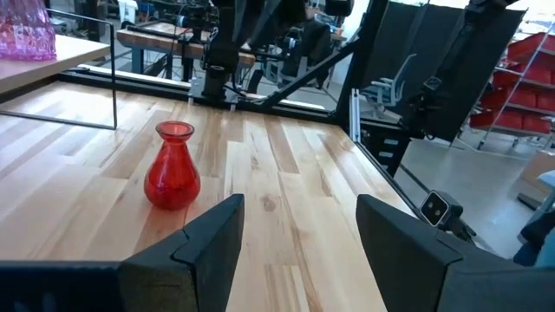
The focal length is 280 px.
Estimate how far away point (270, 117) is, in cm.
75.6
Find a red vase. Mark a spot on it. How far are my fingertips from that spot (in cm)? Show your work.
Where the fingertips would meet: pixel (305, 207), depth ≈ 11.0 cm
Red vase: pixel (172, 178), depth ≈ 33.6 cm
Forward = object depth - fingertip depth = 33.6 - 11.0 = 22.6 cm
Right of the fingertips ≈ -13.9 cm
Down from the fingertips ≈ 0.5 cm
Total distance = √(forward² + right² + down²) = √(22.6² + (-13.9)² + 0.5²) = 26.5 cm
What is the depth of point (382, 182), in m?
0.553
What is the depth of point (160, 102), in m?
0.682
